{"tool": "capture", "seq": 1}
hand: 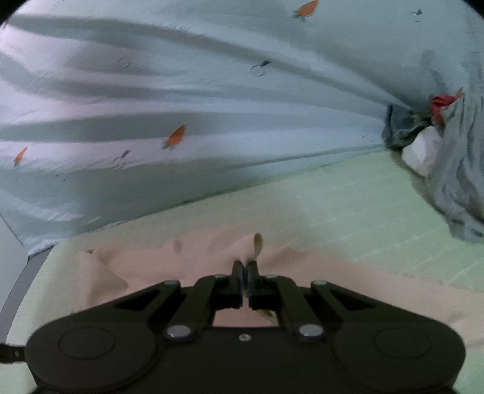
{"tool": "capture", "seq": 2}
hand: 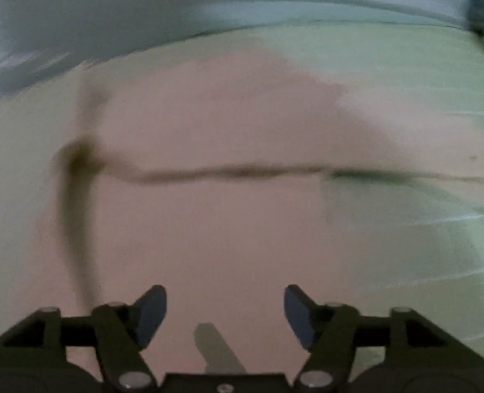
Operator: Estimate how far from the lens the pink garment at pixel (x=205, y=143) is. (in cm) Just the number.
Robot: 28.8
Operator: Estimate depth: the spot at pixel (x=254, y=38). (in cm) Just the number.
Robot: 44.5
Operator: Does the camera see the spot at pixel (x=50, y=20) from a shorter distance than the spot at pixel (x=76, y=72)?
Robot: yes
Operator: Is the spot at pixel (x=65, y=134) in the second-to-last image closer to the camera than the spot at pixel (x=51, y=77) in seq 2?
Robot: yes
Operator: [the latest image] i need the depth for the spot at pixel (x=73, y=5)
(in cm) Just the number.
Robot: 37.8
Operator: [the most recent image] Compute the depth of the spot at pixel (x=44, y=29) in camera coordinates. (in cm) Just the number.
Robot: 39.6
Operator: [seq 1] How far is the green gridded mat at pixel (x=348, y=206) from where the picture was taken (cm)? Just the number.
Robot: 38.2
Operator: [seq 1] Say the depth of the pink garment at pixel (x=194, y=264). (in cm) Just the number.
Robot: 35.3
